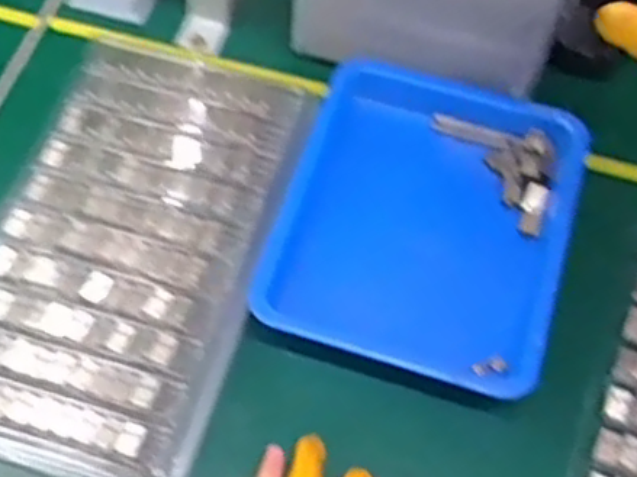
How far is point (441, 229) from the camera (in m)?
0.55
